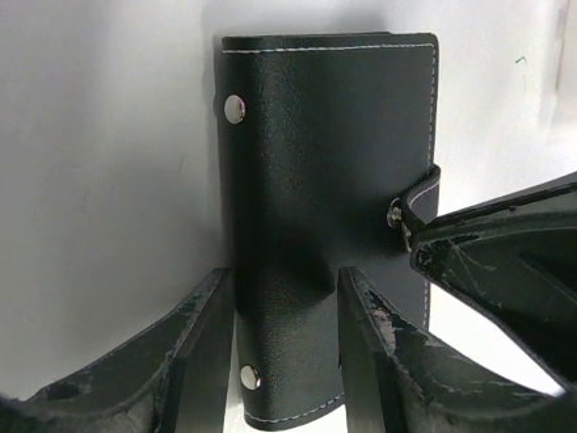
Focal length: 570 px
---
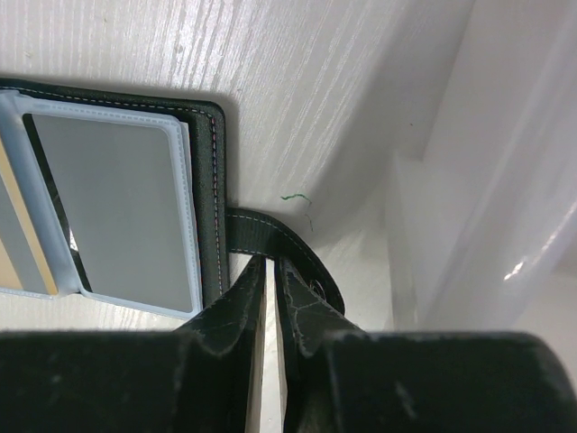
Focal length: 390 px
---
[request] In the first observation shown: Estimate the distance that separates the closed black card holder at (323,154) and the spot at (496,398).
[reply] I get 3.6 in.
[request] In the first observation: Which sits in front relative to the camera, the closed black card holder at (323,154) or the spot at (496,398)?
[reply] Pretty sure it's the spot at (496,398).
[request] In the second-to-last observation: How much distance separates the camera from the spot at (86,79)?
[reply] 4.6 in from the camera.
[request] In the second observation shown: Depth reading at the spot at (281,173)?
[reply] Around 5.4 in.
